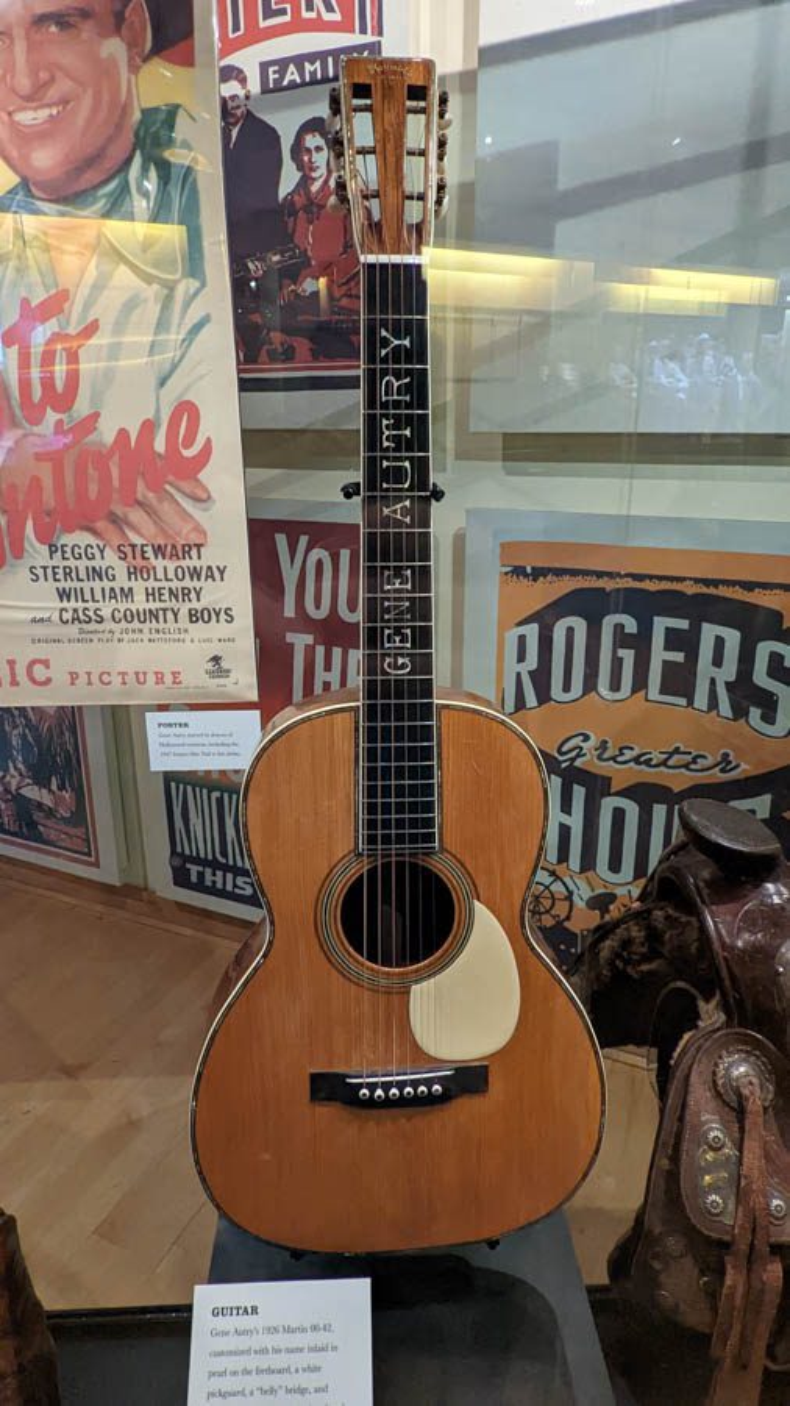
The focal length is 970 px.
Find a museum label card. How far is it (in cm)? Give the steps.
Pixel: (203, 739)
Endpoints: (149, 744), (259, 736)
Size in the image = sqrt((259 - 149)^2 + (744 - 736)^2) = 110 px
True size ≈ 13.4 cm
Distance from the camera = focal length * true size / size in the image = 970 * 13.4 / 110 = 118.2 cm
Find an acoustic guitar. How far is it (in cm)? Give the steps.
Pixel: (398, 855)
Endpoints: (398, 67), (398, 1248)
Size in the image = 1248 - 67 = 1181 px
True size ≈ 99.1 cm
Distance from the camera = focal length * true size / size in the image = 970 * 99.1 / 1181 = 81.4 cm
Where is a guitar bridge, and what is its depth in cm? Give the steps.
Pixel: (398, 1086)
Endpoints: (311, 1091), (487, 1081)
Size in the image = sqrt((487 - 311)^2 + (1091 - 1081)^2) = 176 px
True size ≈ 14.8 cm
Distance from the camera = focal length * true size / size in the image = 970 * 14.8 / 176 = 81.6 cm
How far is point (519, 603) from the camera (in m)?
1.302
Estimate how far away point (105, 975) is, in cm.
144.0
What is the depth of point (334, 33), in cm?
111.9
